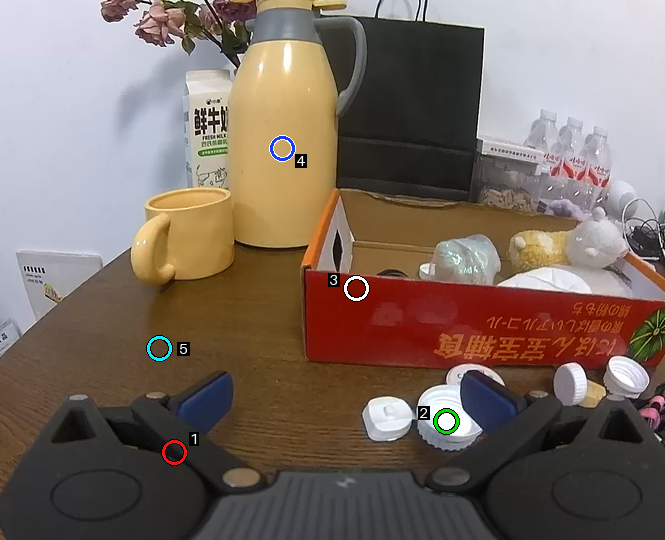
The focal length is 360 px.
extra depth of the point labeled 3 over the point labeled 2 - 3 cm.
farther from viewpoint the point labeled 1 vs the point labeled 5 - The point labeled 5.
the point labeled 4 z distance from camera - 38 cm.
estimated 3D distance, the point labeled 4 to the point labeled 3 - 24 cm.
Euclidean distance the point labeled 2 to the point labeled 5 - 21 cm.
